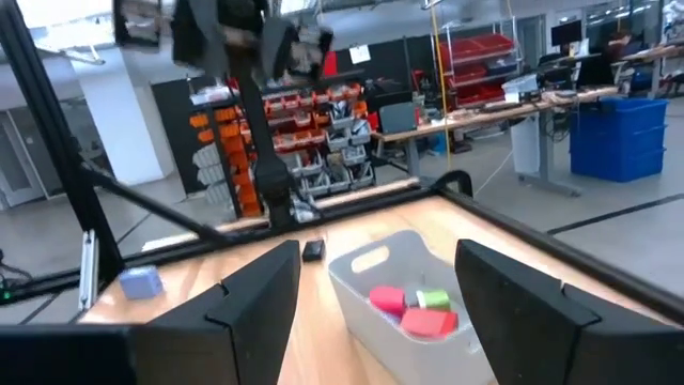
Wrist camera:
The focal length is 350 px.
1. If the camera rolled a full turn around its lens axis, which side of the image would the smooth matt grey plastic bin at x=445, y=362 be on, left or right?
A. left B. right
B
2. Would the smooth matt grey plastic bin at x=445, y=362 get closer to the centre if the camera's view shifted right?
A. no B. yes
B
